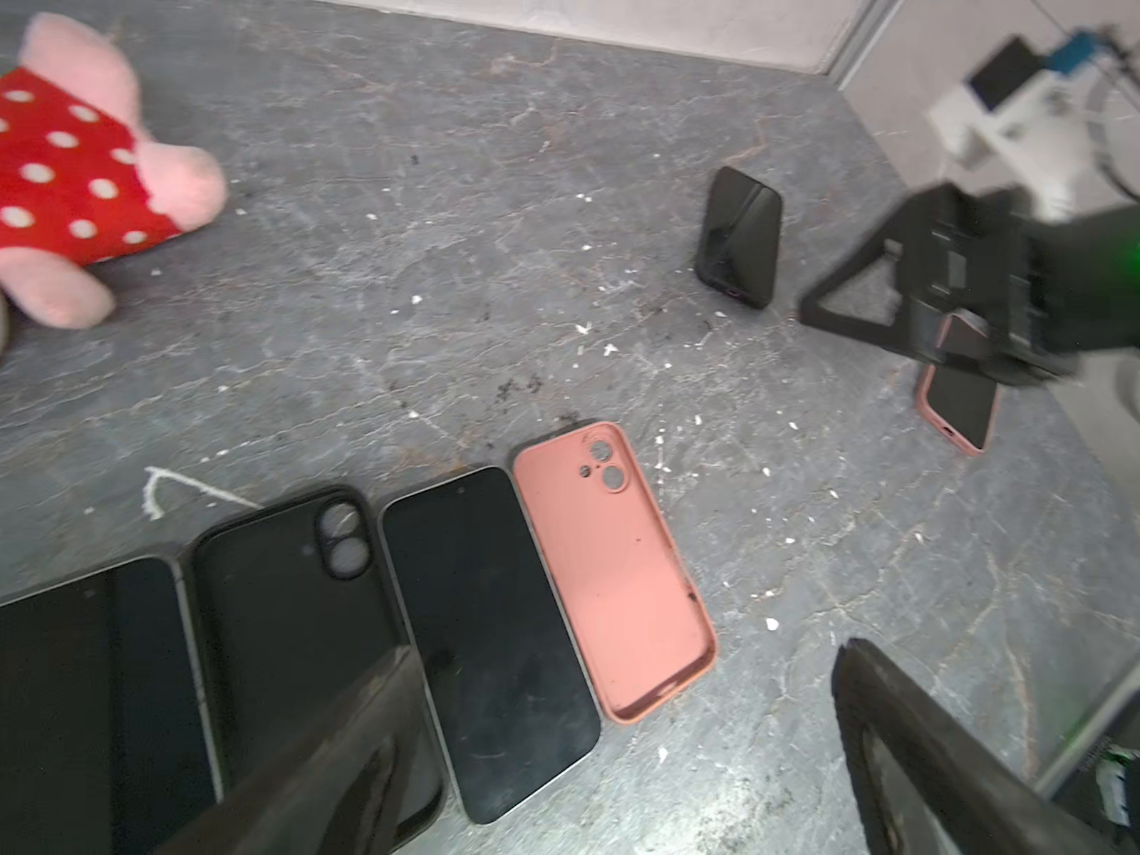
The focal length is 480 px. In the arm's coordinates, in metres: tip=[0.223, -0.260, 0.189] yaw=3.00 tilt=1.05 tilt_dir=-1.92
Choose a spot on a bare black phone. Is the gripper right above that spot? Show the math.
Bare black phone: at (486, 635)
Going straight down, the gripper lands at: (512, 702)
Offset right in the picture ≈ -0.017 m
Offset up in the picture ≈ 0.028 m
Picture right, in the arm's axes = (cos(yaw), sin(yaw)) = (cos(3.00), sin(3.00)) = (-0.990, 0.141)
Picture up, in the arm's axes = (-sin(yaw), cos(yaw)) = (-0.141, -0.990)
Move = offset right * picture right + offset up * picture up = -0.017 * (-0.990, 0.141) + 0.028 * (-0.141, -0.990) = (0.013, -0.030) m
New position = tip + move = (0.223, -0.260) + (0.013, -0.030) = (0.236, -0.290) m
Length of the move = sqrt(0.013^2 + (-0.030)^2) = 0.033 m
Lined up (within 0.02 m)? 0.033 >= 0.02, so no
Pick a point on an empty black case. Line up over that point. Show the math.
Empty black case: at (296, 607)
Going straight down, the gripper lands at: (512, 702)
Offset right in the picture ≈ -0.105 m
Offset up in the picture ≈ 0.035 m
Picture right, in the arm's axes = (cos(yaw), sin(yaw)) = (cos(3.00), sin(3.00)) = (-0.990, 0.141)
Picture up, in the arm's axes = (-sin(yaw), cos(yaw)) = (-0.141, -0.990)
Move = offset right * picture right + offset up * picture up = -0.105 * (-0.990, 0.141) + 0.035 * (-0.141, -0.990) = (0.099, -0.049) m
New position = tip + move = (0.223, -0.260) + (0.099, -0.049) = (0.322, -0.309) m
Length of the move = sqrt(0.099^2 + (-0.049)^2) = 0.110 m
Lined up before moving (within 0.02 m)? 0.110 >= 0.02, so no
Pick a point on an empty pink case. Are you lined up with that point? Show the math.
Empty pink case: at (611, 571)
Going straight down, the gripper lands at: (512, 702)
Offset right in the picture ≈ 0.049 m
Offset up in the picture ≈ 0.063 m
Picture right, in the arm's axes = (cos(yaw), sin(yaw)) = (cos(3.00), sin(3.00)) = (-0.990, 0.141)
Picture up, in the arm's axes = (-sin(yaw), cos(yaw)) = (-0.141, -0.990)
Move = offset right * picture right + offset up * picture up = 0.049 * (-0.990, 0.141) + 0.063 * (-0.141, -0.990) = (-0.057, -0.055) m
New position = tip + move = (0.223, -0.260) + (-0.057, -0.055) = (0.166, -0.315) m
Length of the move = sqrt((-0.057)^2 + (-0.055)^2) = 0.079 m
Lined up (within 0.02 m)? 0.079 >= 0.02, so no
